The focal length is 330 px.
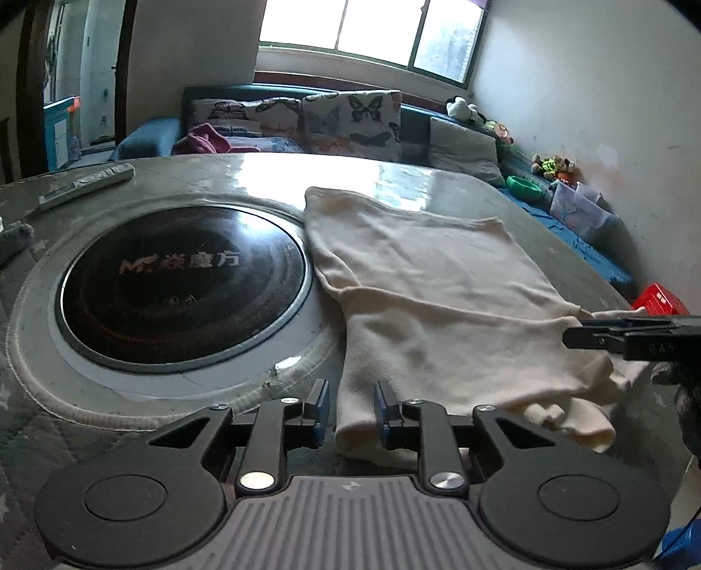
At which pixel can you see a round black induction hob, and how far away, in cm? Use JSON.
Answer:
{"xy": [182, 285], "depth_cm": 23.2}

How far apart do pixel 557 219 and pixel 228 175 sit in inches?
81.19

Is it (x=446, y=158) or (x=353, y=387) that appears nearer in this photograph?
(x=353, y=387)

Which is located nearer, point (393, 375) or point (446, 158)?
point (393, 375)

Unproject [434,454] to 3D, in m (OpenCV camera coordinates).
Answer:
(0.020, 0.036, 0.072)

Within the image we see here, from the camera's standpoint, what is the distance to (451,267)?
0.317 meters

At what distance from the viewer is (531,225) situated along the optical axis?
0.524m

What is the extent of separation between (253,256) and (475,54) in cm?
340.8

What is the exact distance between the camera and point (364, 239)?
319 mm

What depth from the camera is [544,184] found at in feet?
6.063

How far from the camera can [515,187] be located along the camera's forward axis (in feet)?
6.087

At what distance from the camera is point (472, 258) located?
13.54 inches

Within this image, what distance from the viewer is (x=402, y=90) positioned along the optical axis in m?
2.338

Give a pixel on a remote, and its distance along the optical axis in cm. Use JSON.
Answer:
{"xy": [86, 184], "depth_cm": 30.6}

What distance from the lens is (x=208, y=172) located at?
1.350 feet

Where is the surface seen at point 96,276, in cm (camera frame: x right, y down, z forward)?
(-22.1, -2.7, 21.5)

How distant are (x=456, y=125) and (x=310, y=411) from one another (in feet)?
7.631

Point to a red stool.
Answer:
[660,298]

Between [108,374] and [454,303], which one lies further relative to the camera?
[454,303]

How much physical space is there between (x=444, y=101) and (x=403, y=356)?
3134 mm
